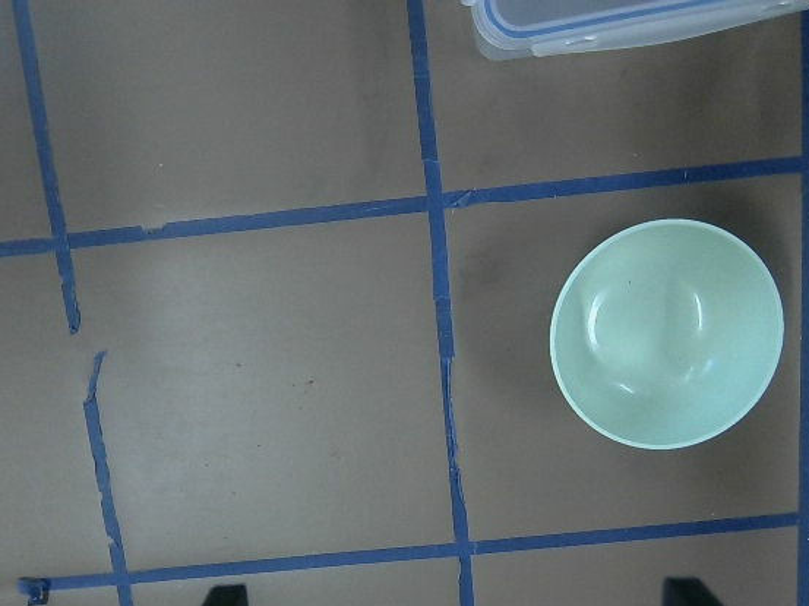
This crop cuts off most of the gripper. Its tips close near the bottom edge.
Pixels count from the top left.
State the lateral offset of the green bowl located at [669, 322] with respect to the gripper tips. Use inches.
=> right: 6.3
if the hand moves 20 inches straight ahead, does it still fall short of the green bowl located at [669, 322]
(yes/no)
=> no
